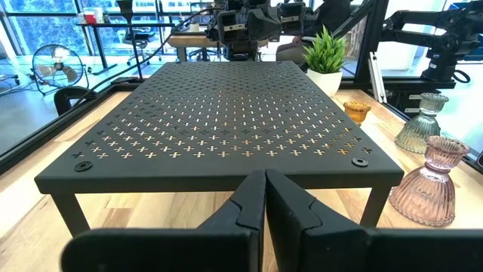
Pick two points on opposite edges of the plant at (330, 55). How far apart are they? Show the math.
Actual size ≈ 9.7 cm
Edges: (313, 45), (342, 63)
Size in the image = √((342 - 313)² + (63 - 45)²) = 34 px
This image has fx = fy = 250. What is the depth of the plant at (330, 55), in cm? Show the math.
Distance from the camera = focal length × actual size / size in the image = 250 × 9.7 / 34 = 71.3 cm
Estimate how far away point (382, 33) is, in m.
0.806
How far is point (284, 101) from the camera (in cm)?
26.5
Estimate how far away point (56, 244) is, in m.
0.284
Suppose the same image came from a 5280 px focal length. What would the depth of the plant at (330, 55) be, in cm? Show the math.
Distance from the camera = focal length × actual size / size in the image = 5280 × 9.7 / 34 = 1506.4 cm
